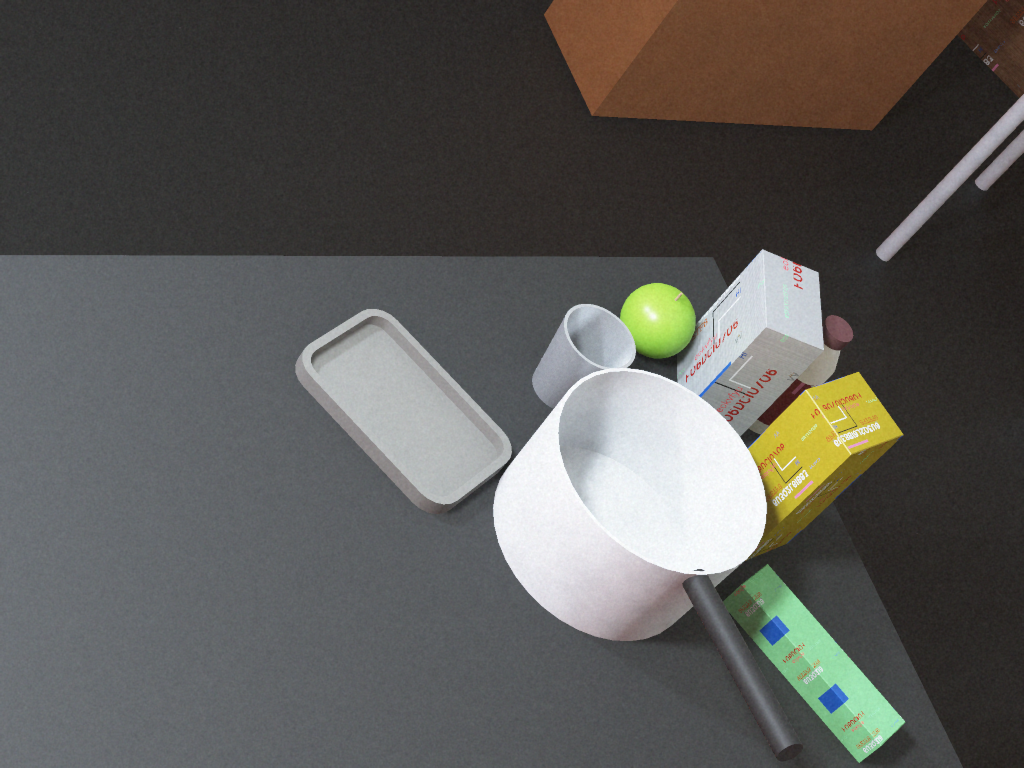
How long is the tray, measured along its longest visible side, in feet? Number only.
0.6
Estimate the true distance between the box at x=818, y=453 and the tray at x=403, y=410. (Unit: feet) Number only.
1.2
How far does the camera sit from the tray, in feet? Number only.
5.8
